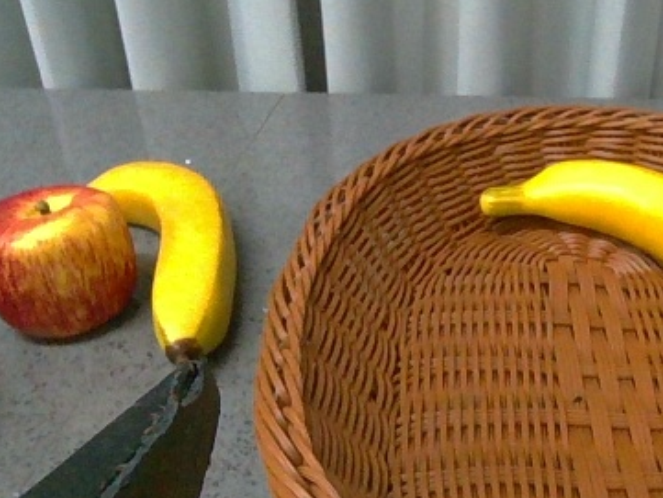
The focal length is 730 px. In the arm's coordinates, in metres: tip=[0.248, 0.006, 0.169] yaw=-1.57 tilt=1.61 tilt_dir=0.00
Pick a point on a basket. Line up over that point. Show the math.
Basket: pixel (522, 441)
Where the gripper would land: below the picture
Offset right in the picture ≈ 0.024 m
Offset up in the picture ≈ 0.130 m
Picture right, in the arm's axes = (cos(yaw), sin(yaw)) = (cos(-1.57), sin(-1.57)) = (0.001, -1.000)
Picture up, in the arm's axes = (-sin(yaw), cos(yaw)) = (1.000, 0.001)
Move = offset right × picture right + offset up × picture up = 0.024 × (0.001, -1.000) + 0.130 × (1.000, 0.001) = (0.130, -0.024) m
Goal = tip + move = (0.248, 0.006) + (0.130, -0.024) = (0.378, -0.018) m
Distance to move = √(0.130² + (-0.024)²) = 0.132 m
Lined up already (within 0.02 m)? 0.132 ≥ 0.02, so no
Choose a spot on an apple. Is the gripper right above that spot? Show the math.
Apple: pixel (52, 247)
Where the gripper would land: below the picture
Offset right in the picture ≈ -0.181 m
Offset up in the picture ≈ 0.204 m
Picture right, in the arm's axes = (cos(yaw), sin(yaw)) = (cos(-1.57), sin(-1.57)) = (0.001, -1.000)
Picture up, in the arm's axes = (-sin(yaw), cos(yaw)) = (1.000, 0.001)
Move = offset right × picture right + offset up × picture up = -0.181 × (0.001, -1.000) + 0.204 × (1.000, 0.001) = (0.204, 0.181) m
Goal = tip + move = (0.248, 0.006) + (0.204, 0.181) = (0.452, 0.187) m
Distance to move = √(0.204² + 0.181²) = 0.273 m
Lined up (within 0.02 m)? 0.273 ≥ 0.02, so no
